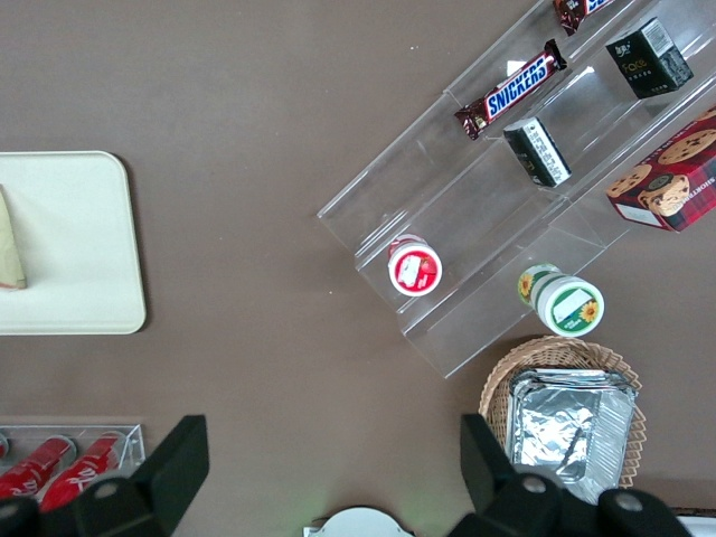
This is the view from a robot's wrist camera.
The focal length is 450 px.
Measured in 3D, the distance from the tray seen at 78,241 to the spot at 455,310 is 20.4 inches.
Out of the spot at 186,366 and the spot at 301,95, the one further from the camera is the spot at 186,366.
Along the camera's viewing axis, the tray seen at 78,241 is 23.9 inches out.
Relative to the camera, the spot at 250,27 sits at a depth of 21.1 inches.
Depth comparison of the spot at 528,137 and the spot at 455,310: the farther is the spot at 455,310.
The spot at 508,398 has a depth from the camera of 23.8 inches.
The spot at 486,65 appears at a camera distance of 21.1 inches.
